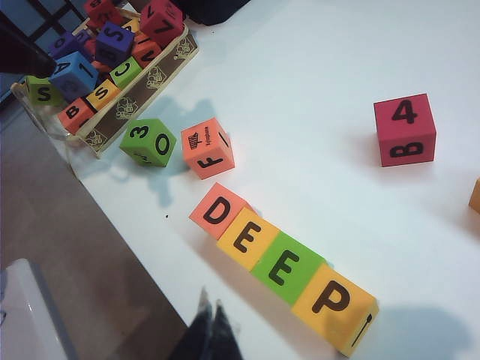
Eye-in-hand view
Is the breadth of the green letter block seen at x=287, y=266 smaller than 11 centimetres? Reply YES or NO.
YES
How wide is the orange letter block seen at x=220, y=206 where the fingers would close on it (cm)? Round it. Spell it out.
Five centimetres
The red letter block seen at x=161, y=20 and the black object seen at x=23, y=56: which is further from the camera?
The red letter block
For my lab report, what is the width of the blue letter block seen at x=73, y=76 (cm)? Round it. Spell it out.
Seven centimetres
